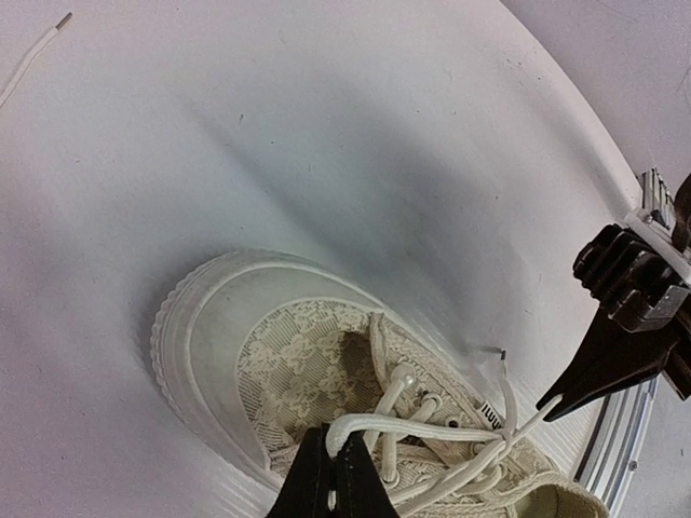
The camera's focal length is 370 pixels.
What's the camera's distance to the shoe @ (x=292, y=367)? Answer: 13.3 cm.
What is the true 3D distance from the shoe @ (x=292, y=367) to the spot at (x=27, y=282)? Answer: 13.2 cm.
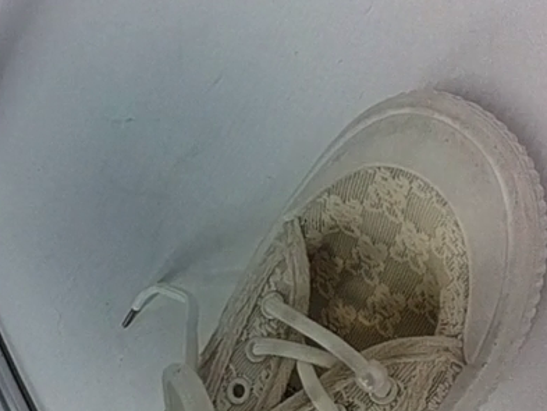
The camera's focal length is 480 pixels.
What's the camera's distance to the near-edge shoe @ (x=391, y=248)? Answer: 15.2 cm.
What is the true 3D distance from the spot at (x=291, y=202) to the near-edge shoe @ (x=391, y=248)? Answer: 3.8 cm.
